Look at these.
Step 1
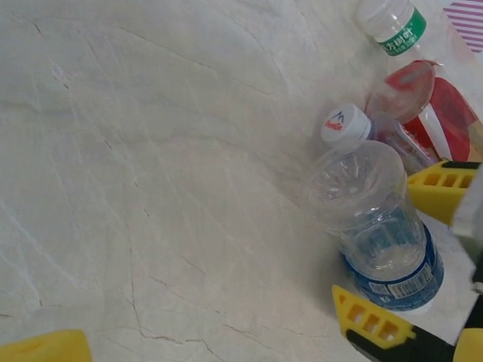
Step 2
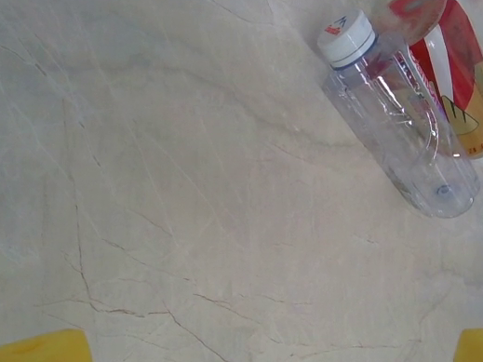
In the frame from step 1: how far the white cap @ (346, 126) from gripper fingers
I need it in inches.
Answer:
7.2 inches, roughly.
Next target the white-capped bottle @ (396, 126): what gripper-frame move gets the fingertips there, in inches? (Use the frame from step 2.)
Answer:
3.3 inches to the right, 0.7 inches up and 6.7 inches forward from the fingertips.
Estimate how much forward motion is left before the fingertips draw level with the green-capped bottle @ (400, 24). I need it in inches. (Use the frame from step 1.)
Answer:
Roughly 10.8 inches.
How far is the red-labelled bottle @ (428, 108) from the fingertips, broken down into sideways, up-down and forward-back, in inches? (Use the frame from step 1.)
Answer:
Travel 4.7 inches to the right, 0.9 inches up and 8.2 inches forward.
